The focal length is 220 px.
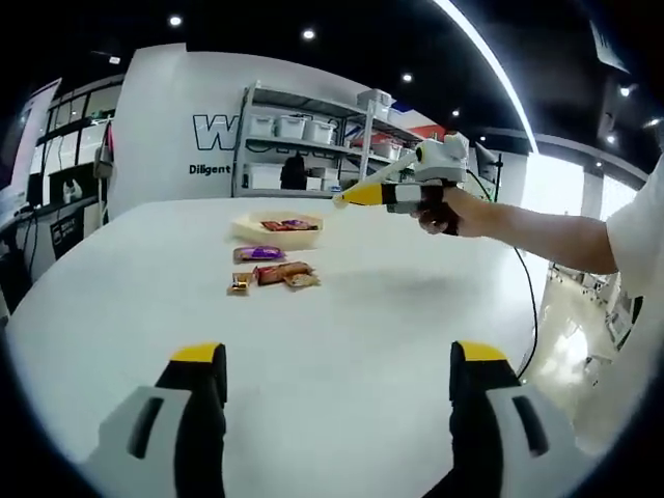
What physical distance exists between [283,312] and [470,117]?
5251 millimetres

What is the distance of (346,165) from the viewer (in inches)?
116.04

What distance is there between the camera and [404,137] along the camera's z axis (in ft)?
10.26

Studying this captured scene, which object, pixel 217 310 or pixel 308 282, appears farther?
pixel 308 282

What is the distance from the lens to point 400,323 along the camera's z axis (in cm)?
22.5

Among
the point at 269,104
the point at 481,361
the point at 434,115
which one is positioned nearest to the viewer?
the point at 481,361

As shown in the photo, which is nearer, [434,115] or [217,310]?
[217,310]

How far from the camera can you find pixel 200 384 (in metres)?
0.06

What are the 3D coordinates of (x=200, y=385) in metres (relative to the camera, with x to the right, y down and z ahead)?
(-0.055, 0.055, 0.063)

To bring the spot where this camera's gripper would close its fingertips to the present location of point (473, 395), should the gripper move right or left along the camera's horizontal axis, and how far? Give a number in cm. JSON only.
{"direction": "right", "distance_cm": 5.6}

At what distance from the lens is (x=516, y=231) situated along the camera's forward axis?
0.24 meters

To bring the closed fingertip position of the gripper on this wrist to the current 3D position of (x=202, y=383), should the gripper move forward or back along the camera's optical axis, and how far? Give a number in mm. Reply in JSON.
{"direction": "back", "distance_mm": 60}

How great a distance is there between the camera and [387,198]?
0.27 meters

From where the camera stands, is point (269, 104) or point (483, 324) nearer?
point (483, 324)

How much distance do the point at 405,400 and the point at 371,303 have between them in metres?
0.14

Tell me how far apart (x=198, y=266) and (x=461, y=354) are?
0.34m

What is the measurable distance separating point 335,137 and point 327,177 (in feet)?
2.68

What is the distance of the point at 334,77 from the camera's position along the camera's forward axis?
98.98 inches

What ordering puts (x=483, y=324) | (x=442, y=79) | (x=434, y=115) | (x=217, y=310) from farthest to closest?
(x=434, y=115) > (x=442, y=79) > (x=483, y=324) > (x=217, y=310)

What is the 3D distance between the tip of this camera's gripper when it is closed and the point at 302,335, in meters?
0.08

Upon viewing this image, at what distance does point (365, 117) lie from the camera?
251.4 centimetres

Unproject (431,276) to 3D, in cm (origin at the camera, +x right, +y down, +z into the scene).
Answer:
(16.9, 4.7, 36.2)

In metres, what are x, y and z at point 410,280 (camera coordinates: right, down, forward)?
(0.120, 0.050, 0.336)

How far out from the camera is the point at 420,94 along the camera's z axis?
10.181 feet

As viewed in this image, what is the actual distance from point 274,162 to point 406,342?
9.026ft

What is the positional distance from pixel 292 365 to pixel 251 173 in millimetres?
2226

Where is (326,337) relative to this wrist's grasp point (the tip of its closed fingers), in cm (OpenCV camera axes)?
(-0.7, 3.2, 6.9)
